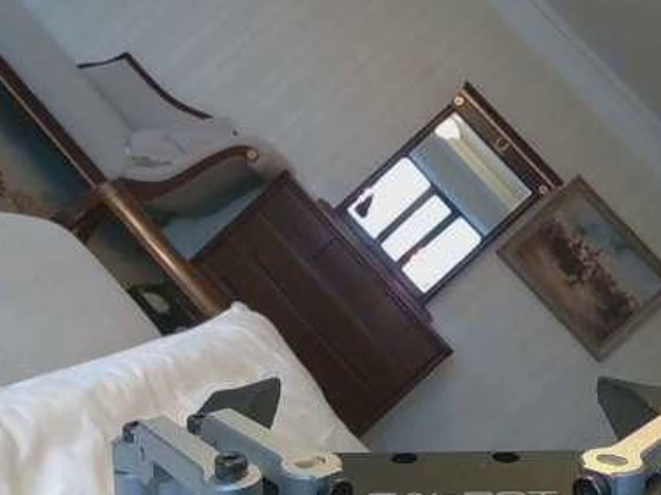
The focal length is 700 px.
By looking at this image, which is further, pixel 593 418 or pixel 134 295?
pixel 593 418

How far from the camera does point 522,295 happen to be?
3.608 m

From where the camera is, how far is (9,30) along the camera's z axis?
3.263 meters

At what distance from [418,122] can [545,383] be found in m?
1.542

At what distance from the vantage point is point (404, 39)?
3.728 metres

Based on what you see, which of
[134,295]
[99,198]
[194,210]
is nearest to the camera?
[99,198]

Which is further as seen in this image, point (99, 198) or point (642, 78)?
point (642, 78)

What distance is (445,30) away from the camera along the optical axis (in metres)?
3.703

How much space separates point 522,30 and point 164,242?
2.600m

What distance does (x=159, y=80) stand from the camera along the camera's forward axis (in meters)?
3.871

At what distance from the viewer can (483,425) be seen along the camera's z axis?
360.8cm

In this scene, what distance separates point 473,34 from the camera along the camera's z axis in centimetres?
368.4

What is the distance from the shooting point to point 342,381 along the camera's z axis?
3.242 m

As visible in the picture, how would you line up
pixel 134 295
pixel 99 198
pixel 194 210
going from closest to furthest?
1. pixel 99 198
2. pixel 134 295
3. pixel 194 210

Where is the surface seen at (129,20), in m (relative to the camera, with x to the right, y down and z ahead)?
(-1.091, -1.248, 3.903)

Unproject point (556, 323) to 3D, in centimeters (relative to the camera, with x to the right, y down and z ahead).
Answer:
(119.4, 40.2, 358.2)

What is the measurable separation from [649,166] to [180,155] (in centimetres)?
239.7

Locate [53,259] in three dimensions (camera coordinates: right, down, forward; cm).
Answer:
(-59.3, 2.6, 156.8)

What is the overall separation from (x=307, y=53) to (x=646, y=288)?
220.9cm

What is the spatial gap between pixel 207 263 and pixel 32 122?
1.263 meters

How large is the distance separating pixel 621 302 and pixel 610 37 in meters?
1.360

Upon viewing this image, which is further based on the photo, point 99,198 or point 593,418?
point 593,418

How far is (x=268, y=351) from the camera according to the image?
161.1 cm
